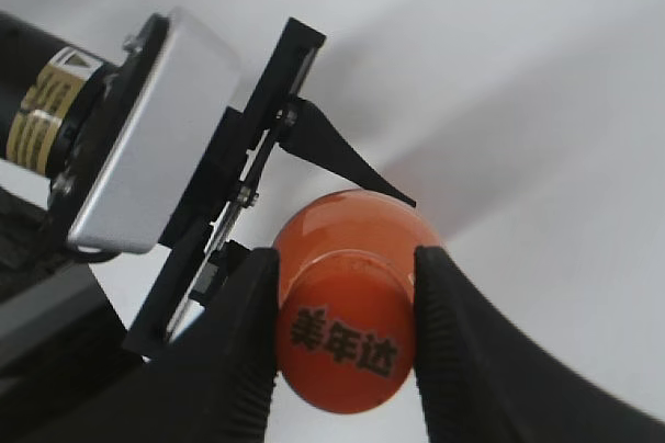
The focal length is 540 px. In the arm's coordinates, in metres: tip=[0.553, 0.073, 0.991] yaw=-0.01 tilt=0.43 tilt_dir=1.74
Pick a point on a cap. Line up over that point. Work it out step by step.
Cap: at (348, 347)
Where the gripper would land: (348, 290)
Offset right in the picture ≈ 0.000 m
Offset up in the picture ≈ -0.009 m
Picture right, in the arm's axes = (cos(yaw), sin(yaw)) = (cos(-0.01), sin(-0.01)) = (1.000, -0.010)
Picture up, in the arm's axes = (-sin(yaw), cos(yaw)) = (0.010, 1.000)
Move = offset right · picture right + offset up · picture up = 0.000 · (1.000, -0.010) + (-0.009) · (0.010, 1.000) = (0.000, -0.009) m
Target = tip + move = (0.553, 0.073) + (0.000, -0.009) = (0.553, 0.064) m
Distance to move = √(0.000² + (-0.009)²) = 0.009 m
Lined up to begin with (within 0.02 m)? 0.009 < 0.02, so yes
